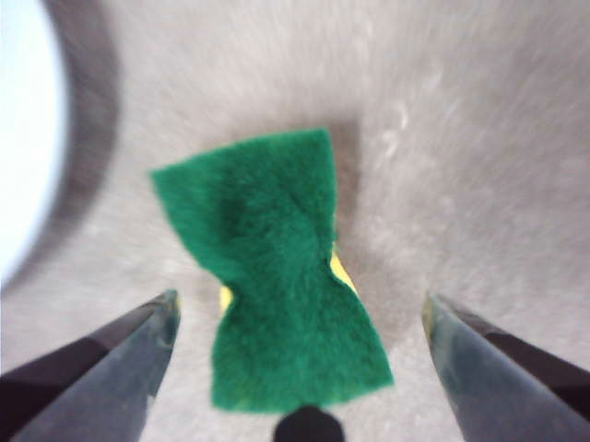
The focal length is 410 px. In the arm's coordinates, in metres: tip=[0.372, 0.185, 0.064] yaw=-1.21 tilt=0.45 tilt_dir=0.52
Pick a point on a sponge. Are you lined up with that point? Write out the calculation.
Sponge: at (277, 277)
Spot straight below the gripper: (305, 294)
Error right in the picture: about -0.011 m
Error up in the picture: about 0.006 m
Picture right, in the arm's axes = (cos(yaw), sin(yaw)) = (cos(-1.21), sin(-1.21)) = (0.353, -0.936)
Picture up, in the arm's axes = (-sin(yaw), cos(yaw)) = (0.936, 0.353)
Move = error right * picture right + error up * picture up = -0.011 * (0.353, -0.936) + 0.006 * (0.936, 0.353) = (0.002, 0.012) m
New position = tip + move = (0.372, 0.185) + (0.002, 0.012) = (0.374, 0.197) m
Distance to move = sqrt(0.002^2 + 0.012^2) = 0.012 m
Lined up (within 0.02 m)? 0.012 < 0.02, so yes
